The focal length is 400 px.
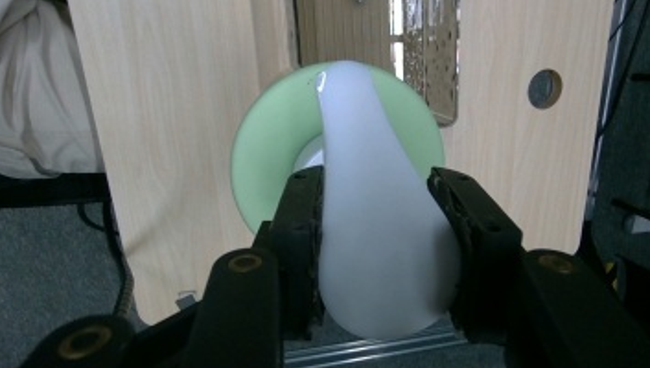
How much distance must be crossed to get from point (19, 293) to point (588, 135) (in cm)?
130.7

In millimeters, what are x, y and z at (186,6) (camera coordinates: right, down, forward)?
(-134, -174, 392)

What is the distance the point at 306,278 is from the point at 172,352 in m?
0.026

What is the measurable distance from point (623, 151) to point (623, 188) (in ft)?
0.443

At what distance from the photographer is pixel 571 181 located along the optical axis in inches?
20.78

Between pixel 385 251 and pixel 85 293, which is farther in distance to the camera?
pixel 85 293

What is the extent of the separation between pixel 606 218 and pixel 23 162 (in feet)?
5.220

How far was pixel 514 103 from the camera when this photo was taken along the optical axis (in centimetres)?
47.9

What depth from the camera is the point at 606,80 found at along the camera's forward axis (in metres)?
1.179

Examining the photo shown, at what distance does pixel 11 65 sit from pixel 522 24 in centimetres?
55.0

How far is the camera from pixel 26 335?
43.57 inches

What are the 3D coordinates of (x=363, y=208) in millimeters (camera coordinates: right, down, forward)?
(8, 5, 87)

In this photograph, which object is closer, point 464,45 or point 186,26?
point 186,26

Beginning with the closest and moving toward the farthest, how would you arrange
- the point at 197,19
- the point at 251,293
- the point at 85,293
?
1. the point at 251,293
2. the point at 197,19
3. the point at 85,293

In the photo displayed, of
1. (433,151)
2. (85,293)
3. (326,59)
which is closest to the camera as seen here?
(433,151)

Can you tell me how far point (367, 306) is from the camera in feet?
0.265

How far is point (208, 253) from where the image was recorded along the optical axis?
47.1 cm

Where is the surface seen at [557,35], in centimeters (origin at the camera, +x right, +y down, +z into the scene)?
(27.9, -17.8, 46.2)

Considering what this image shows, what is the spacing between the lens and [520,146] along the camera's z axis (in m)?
0.498

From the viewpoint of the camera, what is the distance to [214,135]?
1.418 ft

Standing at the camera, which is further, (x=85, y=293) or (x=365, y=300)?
(x=85, y=293)

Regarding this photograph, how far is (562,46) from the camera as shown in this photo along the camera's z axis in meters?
0.467

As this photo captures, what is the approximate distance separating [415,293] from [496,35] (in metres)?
0.455
